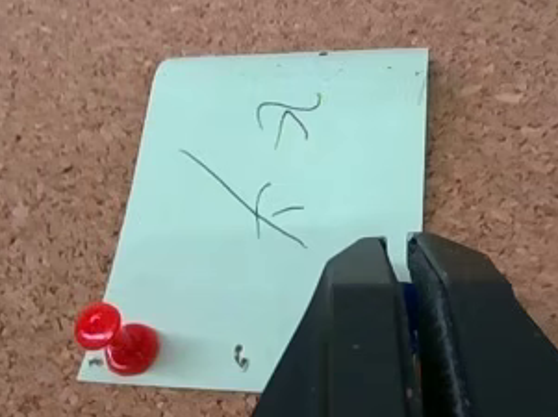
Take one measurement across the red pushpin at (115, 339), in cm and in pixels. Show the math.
Actual size ≈ 1.3 cm
Edge pixels: (79, 319), (153, 361)
Apparent size = √((153 − 79)² + (361 − 319)²) = 85 px
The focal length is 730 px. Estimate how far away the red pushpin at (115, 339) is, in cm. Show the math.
Depth = focal length × actual size ÷ apparent size = 730 × 1.3 ÷ 85 = 11.2 cm
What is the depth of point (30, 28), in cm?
16.7
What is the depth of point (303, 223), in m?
0.121
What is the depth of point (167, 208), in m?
0.127
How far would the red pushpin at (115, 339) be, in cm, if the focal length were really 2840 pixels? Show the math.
Depth = focal length × actual size ÷ apparent size = 2840 × 1.3 ÷ 85 = 43.4 cm
